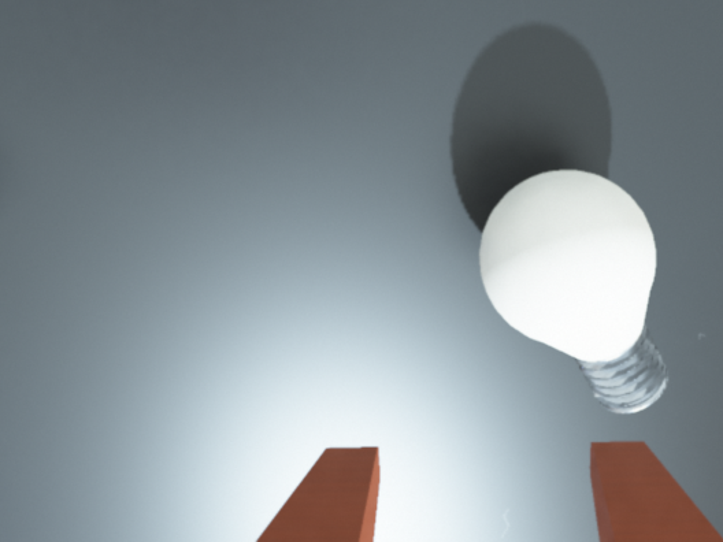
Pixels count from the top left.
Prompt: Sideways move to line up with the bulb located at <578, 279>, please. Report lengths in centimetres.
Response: right 2.7 centimetres

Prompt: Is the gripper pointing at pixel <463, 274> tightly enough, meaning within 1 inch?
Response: no

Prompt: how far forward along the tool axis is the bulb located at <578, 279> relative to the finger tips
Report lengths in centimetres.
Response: 10.9 centimetres

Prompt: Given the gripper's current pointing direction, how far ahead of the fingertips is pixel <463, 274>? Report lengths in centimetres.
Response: 15.4 centimetres

